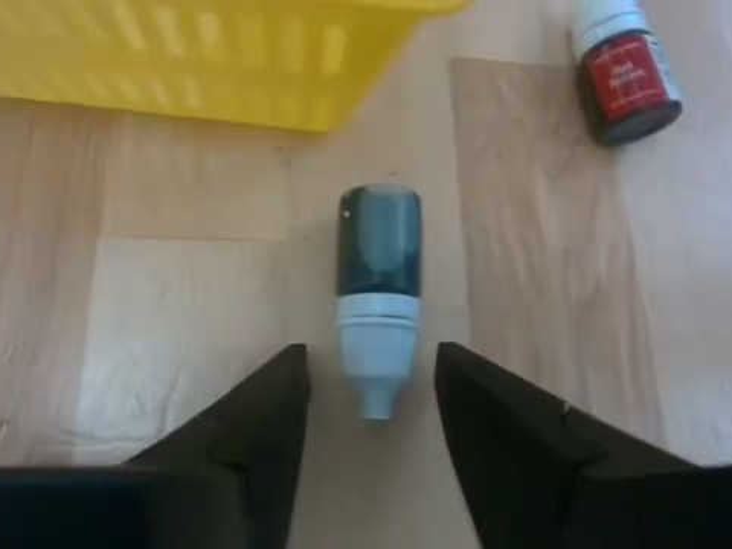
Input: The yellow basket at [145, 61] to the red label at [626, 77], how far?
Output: 11.4 cm
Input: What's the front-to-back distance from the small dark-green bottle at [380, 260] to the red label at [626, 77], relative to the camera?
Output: 2.5 cm
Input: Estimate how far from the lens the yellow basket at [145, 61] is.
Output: 9.3 cm
